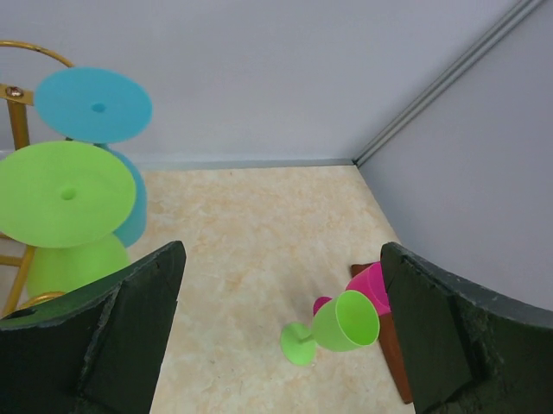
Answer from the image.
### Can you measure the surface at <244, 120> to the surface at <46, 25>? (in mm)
364 millimeters

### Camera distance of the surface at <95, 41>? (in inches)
17.1 inches

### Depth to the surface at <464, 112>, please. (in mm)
835 millimeters

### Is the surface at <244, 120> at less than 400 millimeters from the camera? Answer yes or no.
no

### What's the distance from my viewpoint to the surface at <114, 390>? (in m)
0.089 meters

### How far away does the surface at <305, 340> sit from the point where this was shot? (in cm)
61.0 centimeters

